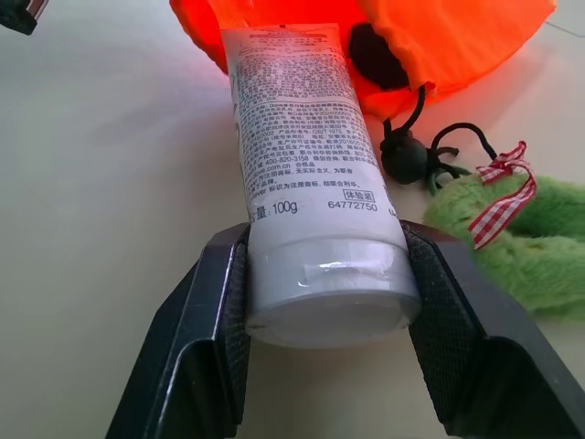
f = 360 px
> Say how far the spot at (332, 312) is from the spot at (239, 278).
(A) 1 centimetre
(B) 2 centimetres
(B)
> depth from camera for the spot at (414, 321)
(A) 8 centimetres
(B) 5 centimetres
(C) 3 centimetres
(A)
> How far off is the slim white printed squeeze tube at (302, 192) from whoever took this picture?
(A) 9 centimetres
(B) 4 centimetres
(A)
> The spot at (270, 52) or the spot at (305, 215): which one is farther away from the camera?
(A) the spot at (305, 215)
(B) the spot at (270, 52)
(B)
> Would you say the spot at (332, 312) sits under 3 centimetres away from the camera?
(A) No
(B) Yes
(A)
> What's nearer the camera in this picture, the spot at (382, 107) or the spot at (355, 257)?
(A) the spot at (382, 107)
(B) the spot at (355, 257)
(B)
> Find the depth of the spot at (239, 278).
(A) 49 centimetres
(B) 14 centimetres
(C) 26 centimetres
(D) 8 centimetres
(D)
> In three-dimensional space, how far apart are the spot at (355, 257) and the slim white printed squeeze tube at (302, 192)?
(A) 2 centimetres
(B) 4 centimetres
(A)
